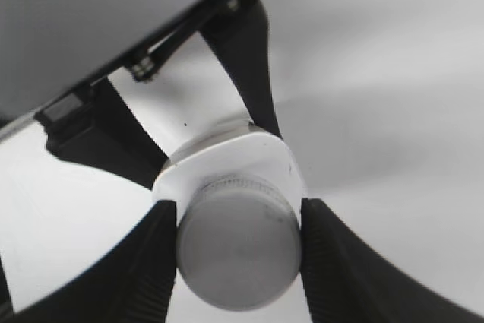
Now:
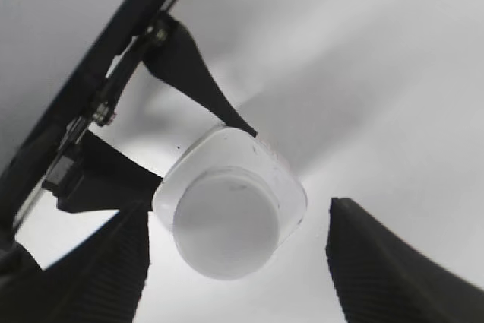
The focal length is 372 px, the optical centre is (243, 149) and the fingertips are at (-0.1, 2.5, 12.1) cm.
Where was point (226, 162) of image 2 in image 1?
[257, 172]
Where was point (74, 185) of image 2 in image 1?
[78, 132]
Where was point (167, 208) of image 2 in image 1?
[169, 193]
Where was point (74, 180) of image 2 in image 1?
[76, 125]
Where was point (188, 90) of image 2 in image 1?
[237, 74]
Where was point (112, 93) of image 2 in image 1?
[162, 51]
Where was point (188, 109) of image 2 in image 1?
[211, 89]
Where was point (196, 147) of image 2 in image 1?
[225, 140]
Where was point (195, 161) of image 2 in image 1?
[221, 156]
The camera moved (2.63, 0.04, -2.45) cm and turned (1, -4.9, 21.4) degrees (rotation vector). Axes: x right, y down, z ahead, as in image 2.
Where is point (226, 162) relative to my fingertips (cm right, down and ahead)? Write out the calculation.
Match in image 1: (257, 172)
Lens distortion: small
Without the rotation = (257, 172) rotated by (-1, 4.9, -21.4) degrees = (297, 166)
Disparity in x = 297 − 226 = 71 px
Pixels from centre = 297 − 243 = 54 px
Depth = (focal length × move right − pixels from centre × move ahead) / disparity = (372 × 2.63 − 54 × (-2.45)) / 71 = (978.36 − (-132.3)) / 71 = 1110.66 / 71 = 15.6 cm
Right of the camera = (x − centre x) × depth / focal length = (226 − 243) × 15.6 / 372 = -0.7 cm
Down from the camera = (y − centre y) × depth / focal length = (162 − 149) × 15.6 / 372 = 0.5 cm
From the fingertips = (right, down, depth) − fingertips = (-0.7, 0.5, 15.6) − (-0.1, 2.5, 12.1) = (-0.6, -2.0, 3.5) cm
Between the fingers? no
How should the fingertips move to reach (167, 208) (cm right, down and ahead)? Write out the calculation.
Match in image 1: (169, 193)
Lens distortion: small
Without the rotation = (169, 193) rotated by (-1, 4.9, -21.4) degrees = (223, 217)
Disparity in x = 223 − 167 = 56 px
Pixels from centre = 223 − 243 = -20 px
Depth = (focal length × move right − pixels from centre × move ahead) / disparity = (372 × 2.63 − (-20) × (-2.45)) / 56 = (978.36 − 49) / 56 = 929.36 / 56 = 16.6 cm
Right of the camera = (x − centre x) × depth / focal length = (167 − 243) × 16.6 / 372 = -3.4 cm
Down from the camera = (y − centre y) × depth / focal length = (208 − 149) × 16.6 / 372 = 2.6 cm
From the fingertips = (right, down, depth) − fingertips = (-3.4, 2.6, 16.6) − (-0.1, 2.5, 12.1) = (-3.3, 0.1, 4.5) cm
Between the fingers? no
